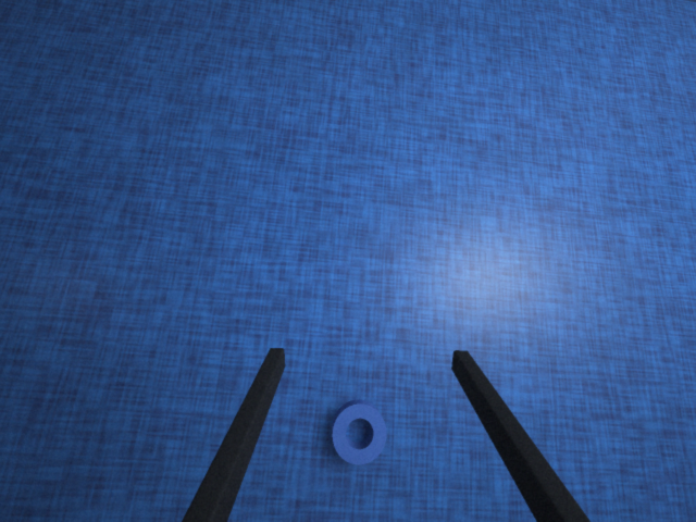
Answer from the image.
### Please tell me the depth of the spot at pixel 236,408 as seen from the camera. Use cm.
Roughly 32.7 cm.

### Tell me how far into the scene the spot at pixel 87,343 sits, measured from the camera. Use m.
I'd say 0.327 m.

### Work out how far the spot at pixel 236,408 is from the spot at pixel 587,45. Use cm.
About 83.6 cm apart.

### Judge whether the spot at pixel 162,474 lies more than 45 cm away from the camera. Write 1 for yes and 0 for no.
0

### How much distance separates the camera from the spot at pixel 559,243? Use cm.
The depth is 41.8 cm.

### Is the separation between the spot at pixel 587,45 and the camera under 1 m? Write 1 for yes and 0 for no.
1

